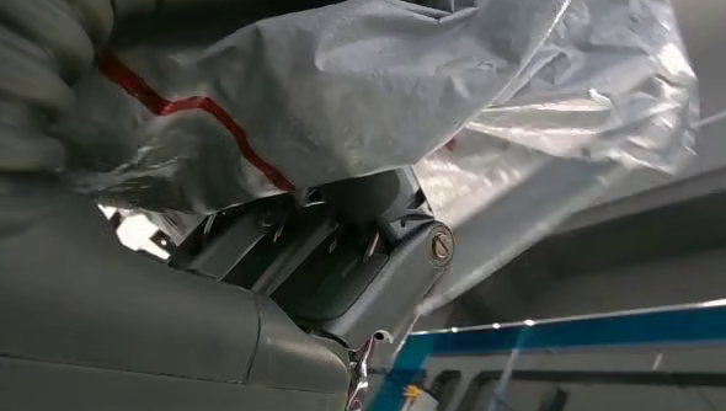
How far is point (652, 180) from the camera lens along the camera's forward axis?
1864 mm

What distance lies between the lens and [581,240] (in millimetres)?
2069

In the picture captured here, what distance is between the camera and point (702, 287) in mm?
1803

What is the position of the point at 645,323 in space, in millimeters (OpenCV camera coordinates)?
(751, 314, 1345)

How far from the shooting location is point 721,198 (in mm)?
1709

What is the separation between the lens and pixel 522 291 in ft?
7.64

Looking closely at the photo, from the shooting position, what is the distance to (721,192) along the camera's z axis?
169.7cm

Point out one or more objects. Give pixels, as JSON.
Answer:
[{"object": "bag", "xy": [431, 79]}]

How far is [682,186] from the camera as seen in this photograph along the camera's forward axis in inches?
71.08

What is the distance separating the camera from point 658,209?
1.84 meters
